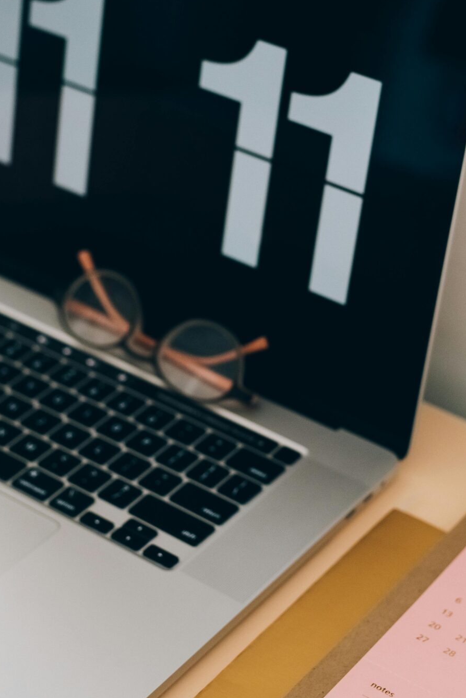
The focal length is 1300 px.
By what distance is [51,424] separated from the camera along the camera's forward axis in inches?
32.6

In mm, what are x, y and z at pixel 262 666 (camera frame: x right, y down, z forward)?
(15, 169, 694)

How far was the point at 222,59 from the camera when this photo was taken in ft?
2.68

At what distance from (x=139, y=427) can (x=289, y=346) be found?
0.11 metres

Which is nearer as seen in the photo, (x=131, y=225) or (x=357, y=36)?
(x=357, y=36)

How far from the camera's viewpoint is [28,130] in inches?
36.1

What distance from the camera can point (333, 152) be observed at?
790mm

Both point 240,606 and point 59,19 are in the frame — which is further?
point 59,19

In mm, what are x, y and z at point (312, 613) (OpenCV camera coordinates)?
(45, 148, 731)

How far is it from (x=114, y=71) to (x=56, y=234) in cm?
13

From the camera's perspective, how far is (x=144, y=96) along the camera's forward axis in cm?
86

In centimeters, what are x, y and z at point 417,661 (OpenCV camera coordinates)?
(10, 16, 69)

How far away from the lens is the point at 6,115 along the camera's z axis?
0.92 meters

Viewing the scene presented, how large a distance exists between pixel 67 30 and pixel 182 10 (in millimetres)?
96

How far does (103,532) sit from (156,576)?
0.15 ft

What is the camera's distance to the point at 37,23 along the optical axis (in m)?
0.89

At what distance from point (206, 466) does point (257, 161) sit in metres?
0.19

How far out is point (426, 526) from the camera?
80 centimetres

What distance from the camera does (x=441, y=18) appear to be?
730 millimetres

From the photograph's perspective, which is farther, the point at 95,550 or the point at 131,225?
the point at 131,225

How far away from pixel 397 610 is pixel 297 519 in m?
0.09
